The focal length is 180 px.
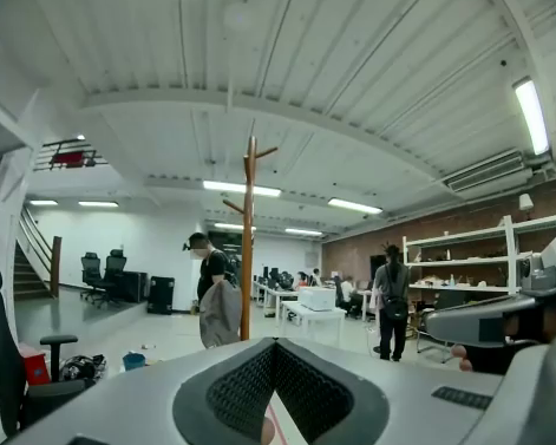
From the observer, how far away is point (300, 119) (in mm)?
1693

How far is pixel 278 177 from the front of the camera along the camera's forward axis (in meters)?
3.211

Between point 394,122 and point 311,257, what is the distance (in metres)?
4.145

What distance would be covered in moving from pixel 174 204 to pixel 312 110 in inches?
148.45

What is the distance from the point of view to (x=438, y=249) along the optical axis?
2715mm

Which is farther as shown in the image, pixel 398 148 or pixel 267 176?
pixel 267 176

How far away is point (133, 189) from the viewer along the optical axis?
131.18 inches

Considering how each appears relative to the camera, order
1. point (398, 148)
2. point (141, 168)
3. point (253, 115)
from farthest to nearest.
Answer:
1. point (141, 168)
2. point (398, 148)
3. point (253, 115)

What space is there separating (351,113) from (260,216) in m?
3.684

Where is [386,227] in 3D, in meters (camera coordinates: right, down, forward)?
(2.795, 0.053, 4.228)

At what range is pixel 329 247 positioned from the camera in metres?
5.668

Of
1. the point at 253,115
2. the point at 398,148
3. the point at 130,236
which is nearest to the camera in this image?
the point at 253,115

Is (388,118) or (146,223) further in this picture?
(146,223)

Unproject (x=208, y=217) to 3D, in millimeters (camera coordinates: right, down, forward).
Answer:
(-1960, -167, 4860)

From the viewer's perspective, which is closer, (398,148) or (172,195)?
(398,148)

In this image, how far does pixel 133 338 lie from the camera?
1906 millimetres

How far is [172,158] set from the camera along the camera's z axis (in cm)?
255.6

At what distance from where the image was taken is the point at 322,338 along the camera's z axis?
8.481 feet

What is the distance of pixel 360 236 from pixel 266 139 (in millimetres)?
3862

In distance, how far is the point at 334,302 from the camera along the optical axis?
192.6 cm

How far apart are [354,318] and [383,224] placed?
8.141 feet

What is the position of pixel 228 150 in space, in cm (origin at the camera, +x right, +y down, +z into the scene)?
(-63.4, -95.0, 224.8)

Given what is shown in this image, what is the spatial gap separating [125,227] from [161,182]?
1776 mm
